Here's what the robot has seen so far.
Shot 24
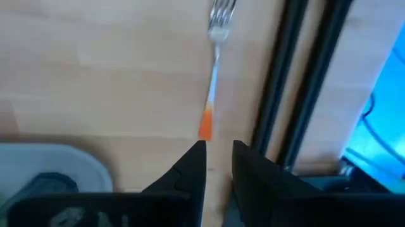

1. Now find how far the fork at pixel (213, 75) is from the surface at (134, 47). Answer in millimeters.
102 mm
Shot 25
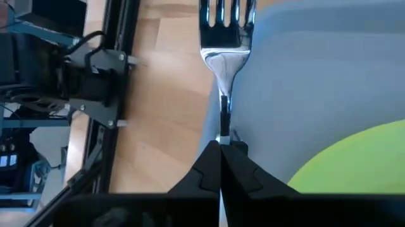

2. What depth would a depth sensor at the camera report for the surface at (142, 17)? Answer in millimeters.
332 mm
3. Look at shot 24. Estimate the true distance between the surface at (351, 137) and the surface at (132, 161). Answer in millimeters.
354 mm
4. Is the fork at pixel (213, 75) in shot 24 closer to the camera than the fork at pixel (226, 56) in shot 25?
No
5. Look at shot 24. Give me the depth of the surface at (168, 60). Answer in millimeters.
250 mm
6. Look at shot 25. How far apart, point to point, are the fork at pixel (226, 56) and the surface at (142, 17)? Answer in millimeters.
284 mm
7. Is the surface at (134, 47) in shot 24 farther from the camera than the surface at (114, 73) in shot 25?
No
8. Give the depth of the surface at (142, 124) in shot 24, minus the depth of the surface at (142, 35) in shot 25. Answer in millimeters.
-49 mm
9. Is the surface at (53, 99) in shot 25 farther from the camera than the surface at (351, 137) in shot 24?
No
